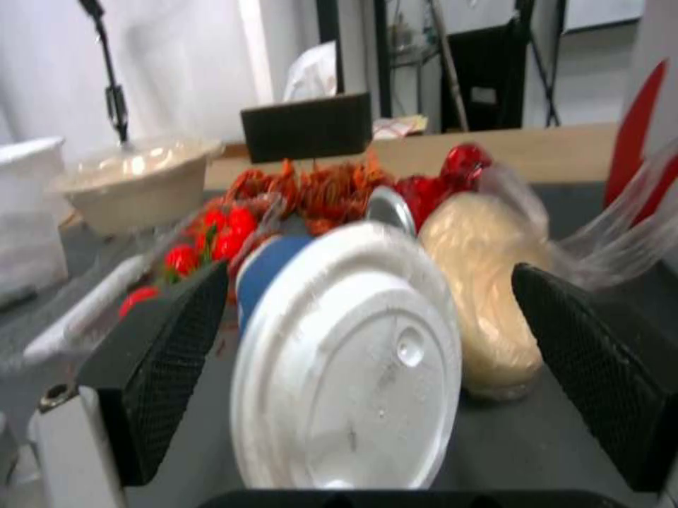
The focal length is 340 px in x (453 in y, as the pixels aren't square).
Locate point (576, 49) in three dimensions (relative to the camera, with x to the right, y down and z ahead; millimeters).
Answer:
(1457, -963, 2110)

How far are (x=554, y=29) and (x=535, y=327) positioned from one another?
2396mm

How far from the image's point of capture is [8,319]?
11.98 inches

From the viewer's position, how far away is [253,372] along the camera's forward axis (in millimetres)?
109

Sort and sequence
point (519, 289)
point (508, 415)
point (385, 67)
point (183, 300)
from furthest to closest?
1. point (385, 67)
2. point (508, 415)
3. point (519, 289)
4. point (183, 300)

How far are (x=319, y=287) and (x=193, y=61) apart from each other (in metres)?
0.758

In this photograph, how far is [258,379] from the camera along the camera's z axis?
0.109m

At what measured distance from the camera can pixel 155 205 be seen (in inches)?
17.30

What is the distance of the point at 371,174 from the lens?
399 mm

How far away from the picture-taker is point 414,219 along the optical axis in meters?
0.286

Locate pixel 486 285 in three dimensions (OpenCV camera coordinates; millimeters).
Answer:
(72, 11, 171)

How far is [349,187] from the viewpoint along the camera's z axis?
401 millimetres

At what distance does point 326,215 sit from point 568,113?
8.261ft

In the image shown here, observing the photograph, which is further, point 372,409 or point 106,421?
point 372,409

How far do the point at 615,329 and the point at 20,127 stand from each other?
1.448m

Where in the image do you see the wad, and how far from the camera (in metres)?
[488, 283], 0.171 metres

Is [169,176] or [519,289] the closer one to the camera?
[519,289]

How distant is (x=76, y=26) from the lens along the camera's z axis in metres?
0.825
